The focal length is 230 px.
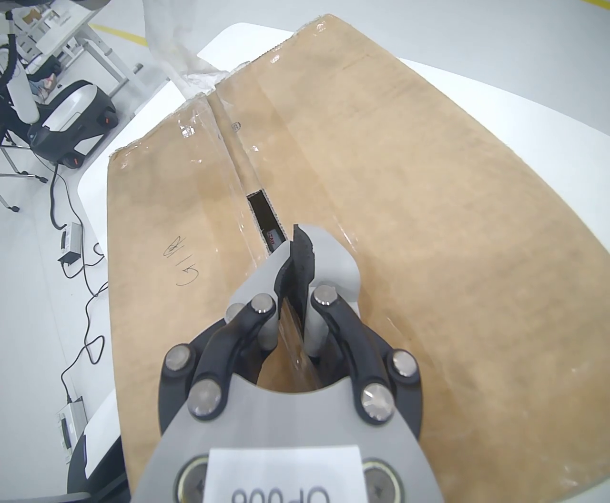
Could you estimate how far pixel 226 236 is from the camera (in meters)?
0.14

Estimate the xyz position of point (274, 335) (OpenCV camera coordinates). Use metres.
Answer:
(-0.007, 0.034, 0.085)

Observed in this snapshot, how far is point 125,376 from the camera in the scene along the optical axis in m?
0.13

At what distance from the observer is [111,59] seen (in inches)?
60.24

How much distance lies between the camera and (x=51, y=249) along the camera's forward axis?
59.42 inches

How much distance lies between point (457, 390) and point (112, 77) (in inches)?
125.46

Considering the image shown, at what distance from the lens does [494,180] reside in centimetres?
10.2

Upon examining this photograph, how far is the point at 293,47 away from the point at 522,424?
0.852 ft

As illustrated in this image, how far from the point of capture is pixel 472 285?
93 mm

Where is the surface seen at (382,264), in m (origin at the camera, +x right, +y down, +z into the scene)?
(0.043, 0.010, 0.109)

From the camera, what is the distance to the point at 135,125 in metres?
0.54

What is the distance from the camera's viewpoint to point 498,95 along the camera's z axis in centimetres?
27.4

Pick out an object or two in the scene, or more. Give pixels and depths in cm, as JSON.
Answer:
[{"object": "small slit", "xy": [264, 215], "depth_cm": 14.3}]

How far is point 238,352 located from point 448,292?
0.09 m

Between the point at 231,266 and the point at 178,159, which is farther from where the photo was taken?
the point at 178,159

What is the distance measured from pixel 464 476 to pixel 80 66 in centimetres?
430.3

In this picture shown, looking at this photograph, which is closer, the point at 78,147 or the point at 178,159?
the point at 178,159

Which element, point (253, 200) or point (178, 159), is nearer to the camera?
point (253, 200)
